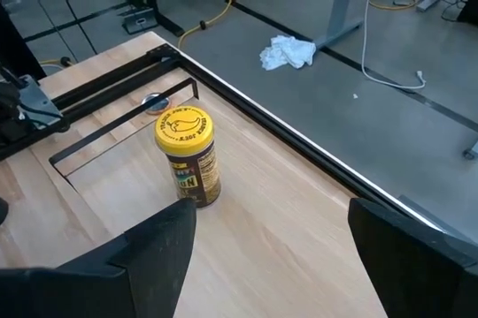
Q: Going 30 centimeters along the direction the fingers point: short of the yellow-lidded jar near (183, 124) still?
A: no
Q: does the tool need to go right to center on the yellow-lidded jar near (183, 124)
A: no
